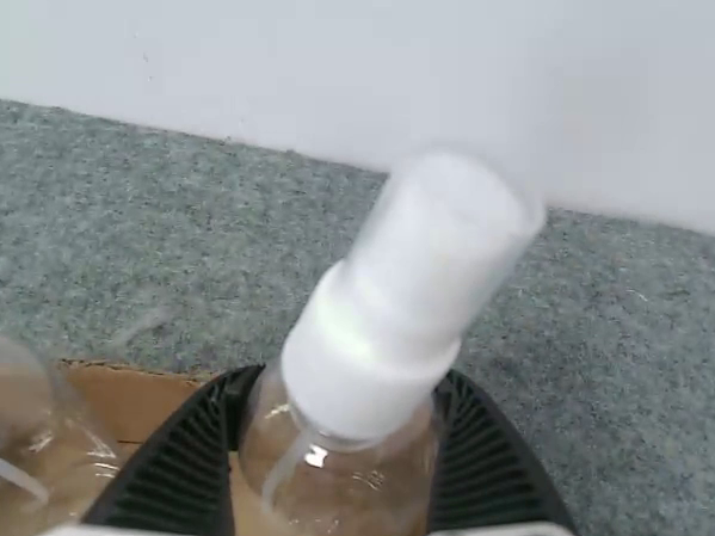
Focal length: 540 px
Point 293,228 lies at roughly 286 mm from the camera.
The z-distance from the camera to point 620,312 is 258 mm.
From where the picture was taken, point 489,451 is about 96 mm away.
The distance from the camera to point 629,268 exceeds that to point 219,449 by 171 mm.
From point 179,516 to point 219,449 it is 17 mm.
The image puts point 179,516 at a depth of 84 mm.
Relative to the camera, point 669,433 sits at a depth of 235 mm.
